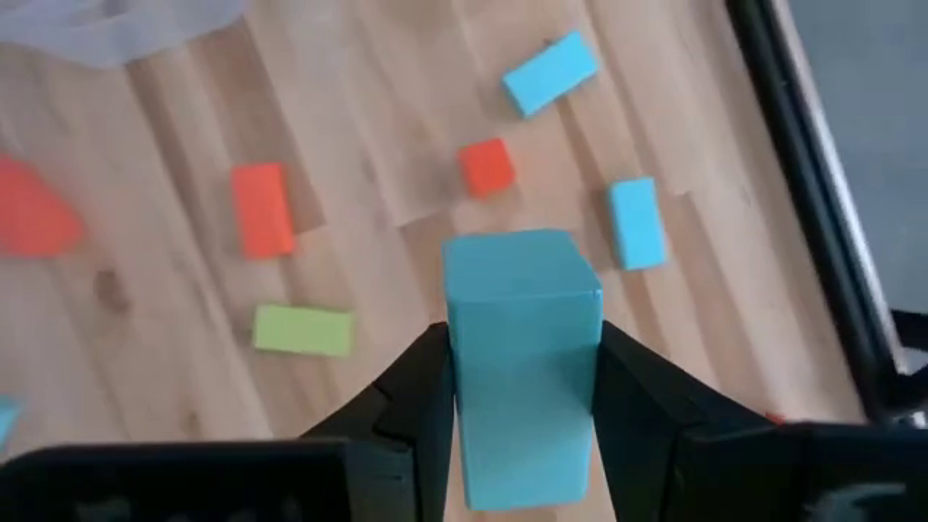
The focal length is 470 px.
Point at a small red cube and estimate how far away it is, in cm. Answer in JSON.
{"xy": [489, 167], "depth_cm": 30.0}
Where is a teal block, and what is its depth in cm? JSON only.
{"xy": [521, 364], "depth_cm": 9.1}
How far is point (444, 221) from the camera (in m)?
0.329
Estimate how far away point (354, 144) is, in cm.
32.4
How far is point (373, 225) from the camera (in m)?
0.326
